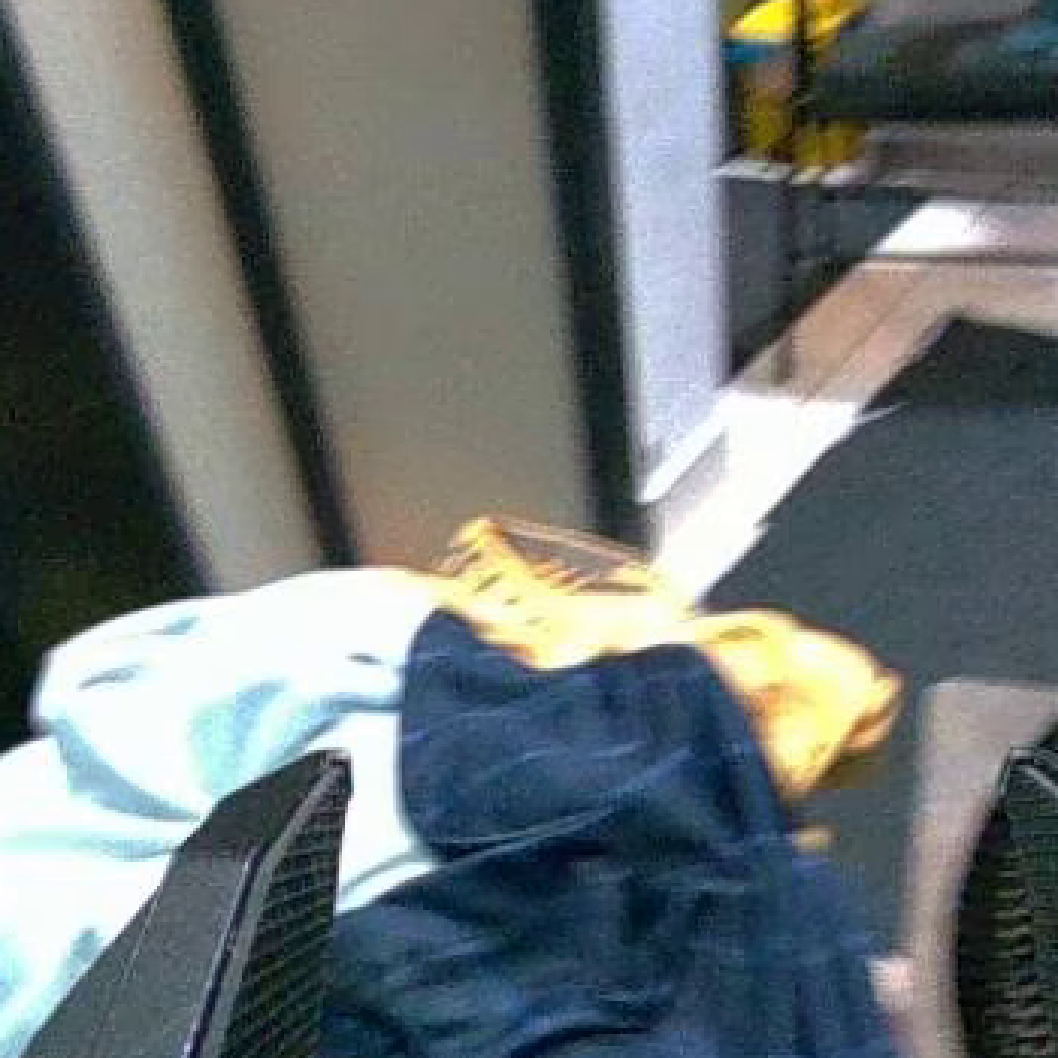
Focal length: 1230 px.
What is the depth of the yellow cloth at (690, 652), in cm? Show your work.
True size ~ 18.3 cm
Edge pixels: (457, 532), (871, 746)
Size in pixels = sqrt((871 - 457)**2 + (746 - 532)**2) = 466 px
Depth = focal length * true size / size in pixels = 1230 * 18.3 / 466 = 48.3 cm
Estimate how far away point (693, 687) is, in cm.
34.0
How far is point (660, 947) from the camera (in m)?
0.294
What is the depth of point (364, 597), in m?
0.398
